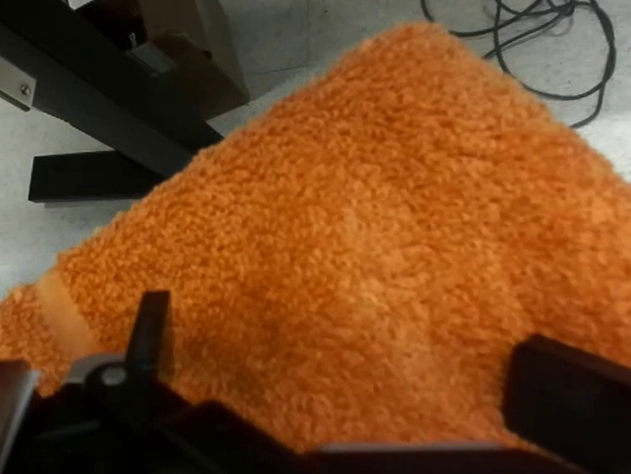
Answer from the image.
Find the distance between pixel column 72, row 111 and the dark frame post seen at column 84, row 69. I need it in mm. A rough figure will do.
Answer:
Approximately 72 millimetres
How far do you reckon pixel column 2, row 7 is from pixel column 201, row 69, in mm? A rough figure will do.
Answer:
Approximately 333 millimetres
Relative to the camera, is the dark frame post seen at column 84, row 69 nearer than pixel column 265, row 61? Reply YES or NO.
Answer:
YES
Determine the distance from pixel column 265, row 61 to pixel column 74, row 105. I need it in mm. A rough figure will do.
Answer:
Approximately 369 millimetres
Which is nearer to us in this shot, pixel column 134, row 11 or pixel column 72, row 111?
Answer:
Pixel column 72, row 111
